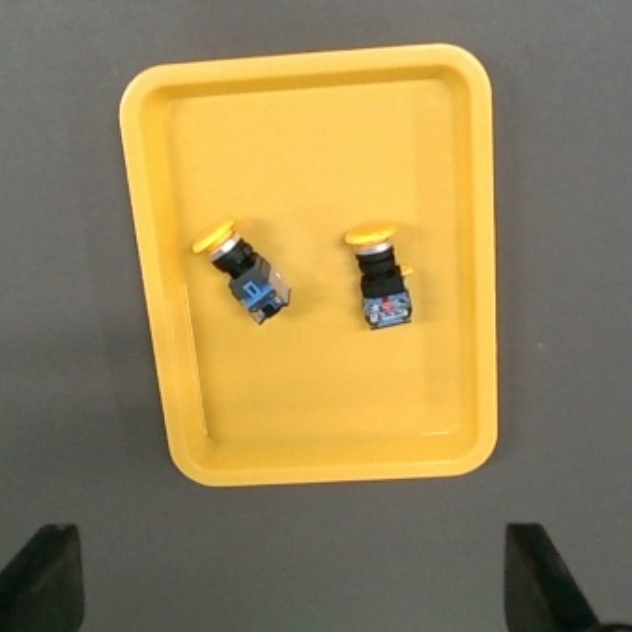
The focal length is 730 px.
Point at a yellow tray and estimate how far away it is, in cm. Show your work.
Position in the image: (303, 146)
Edges: (301, 54), (332, 479)
Size in the image = √((332 - 301)² + (479 - 54)²) = 426 px
Actual size ≈ 33.3 cm
Distance = focal length · actual size / size in the image = 730 · 33.3 / 426 = 57.1 cm
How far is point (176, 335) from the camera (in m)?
0.572
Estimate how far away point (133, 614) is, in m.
0.675
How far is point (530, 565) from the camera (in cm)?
13.0
